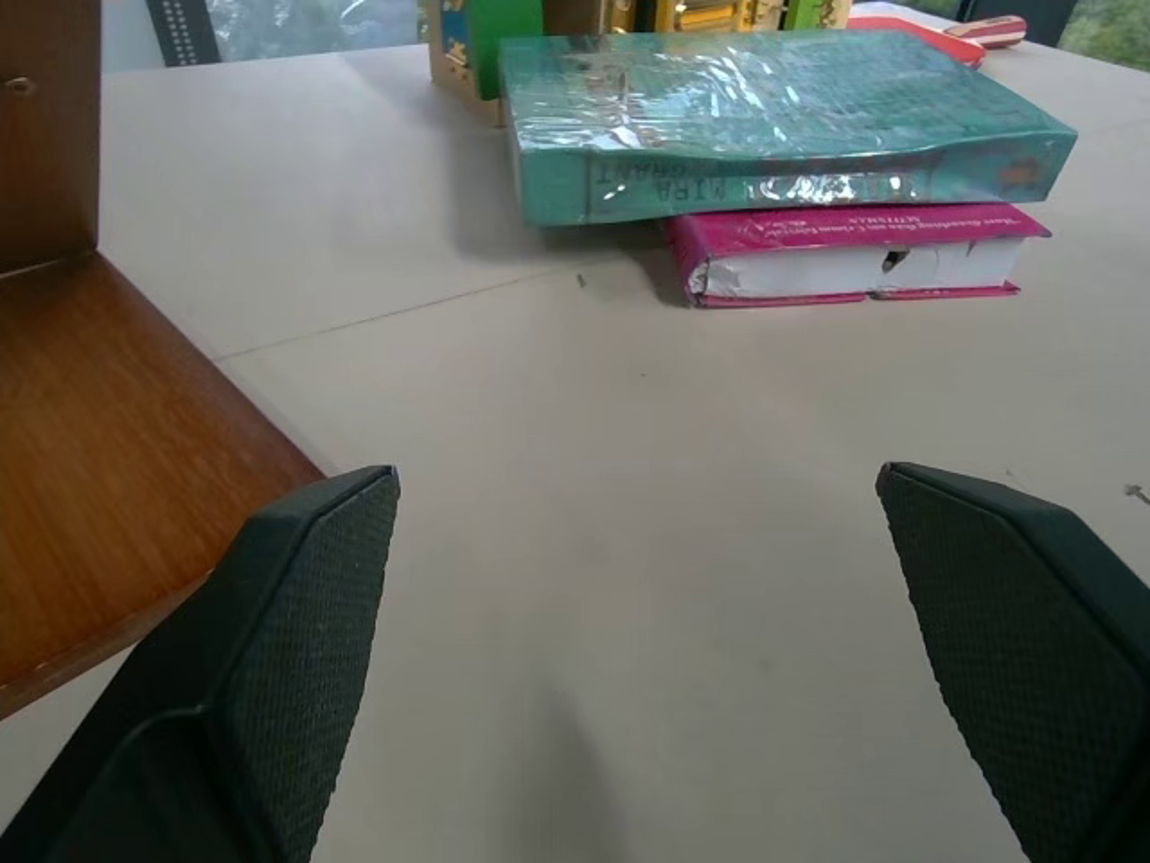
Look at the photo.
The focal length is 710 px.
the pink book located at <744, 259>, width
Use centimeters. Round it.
Looks like 4 cm.
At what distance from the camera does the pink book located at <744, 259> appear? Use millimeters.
That's 273 mm.
